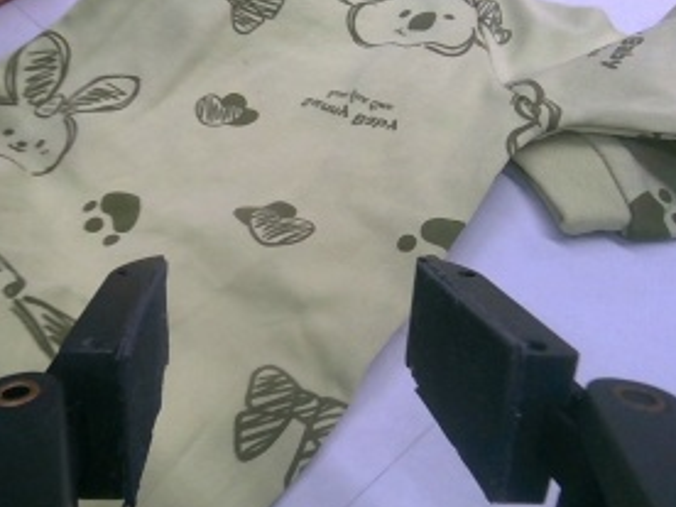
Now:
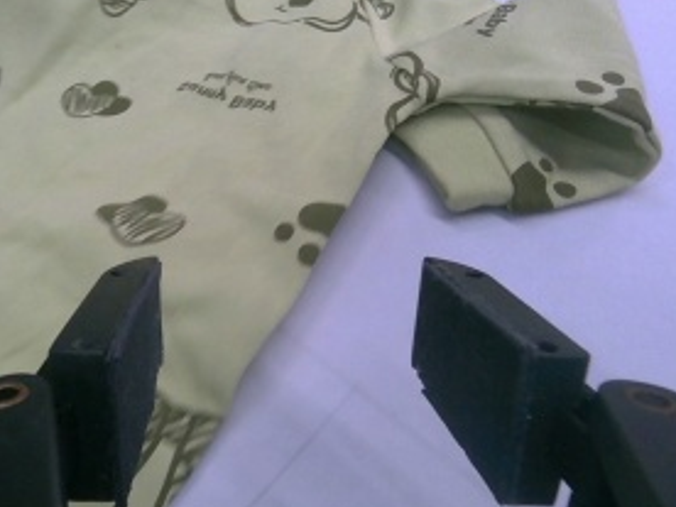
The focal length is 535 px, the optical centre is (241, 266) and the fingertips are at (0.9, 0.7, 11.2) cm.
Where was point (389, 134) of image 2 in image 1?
[509, 158]
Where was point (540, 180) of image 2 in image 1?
[658, 209]
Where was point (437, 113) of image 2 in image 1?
[556, 141]
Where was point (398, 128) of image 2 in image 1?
[517, 153]
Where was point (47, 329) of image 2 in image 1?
[192, 312]
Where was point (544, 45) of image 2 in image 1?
[673, 79]
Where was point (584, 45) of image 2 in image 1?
out of view
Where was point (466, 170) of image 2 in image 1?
[583, 196]
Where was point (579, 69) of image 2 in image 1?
out of view
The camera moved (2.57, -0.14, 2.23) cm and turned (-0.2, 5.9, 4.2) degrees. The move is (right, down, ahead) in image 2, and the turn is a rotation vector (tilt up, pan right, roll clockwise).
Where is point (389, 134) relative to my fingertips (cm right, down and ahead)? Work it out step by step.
Match in image 1: (509, 158)
Lens distortion: small
Without the rotation = (509, 158) rotated by (0.2, -5.9, -4.2) degrees = (435, 144)
Parallax in x = 435 − 389 = 46 px
Pixels from centre = 435 − 241 = 194 px
Depth = (focal length × move right − pixels from centre × move ahead) / parallax = (535 × 2.57 − 194 × 2.23) / 46 = (1374.95 − 432.62) / 46 = 942.33 / 46 = 20.5 cm
Right of the camera = (x − centre x) × depth / focal length = (389 − 241) × 20.5 / 535 = 5.7 cm
Down from the camera = (y − centre y) × depth / focal length = (134 − 266) × 20.5 / 535 = -5.1 cm
From the fingertips = (right, down, depth) − fingertips = (5.7, -5.1, 20.5) − (0.9, 0.7, 11.2) = (4.8, -5.8, 9.3) cm
Would the fingertips close on that exact spot? no
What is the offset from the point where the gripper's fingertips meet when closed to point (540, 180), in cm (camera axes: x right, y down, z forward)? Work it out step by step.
Match in image 1: (658, 209)
Lens distortion: small, but the point shifts too little to triangulate reliably
Depth ≈ 18.4 cm
Right of the camera = (x − centre x) × depth / focal length = (540 − 241) × 18.4 / 535 = 10.3 cm
Down from the camera = (y − centre y) × depth / focal length = (180 − 266) × 18.4 / 535 = -3.0 cm
From the fingertips = (right, down, depth) − fingertips = (10.3, -3.0, 18.4) − (0.9, 0.7, 11.2) = (9.4, -3.7, 7.2) cm
Would the fingertips close on that exact spot? no
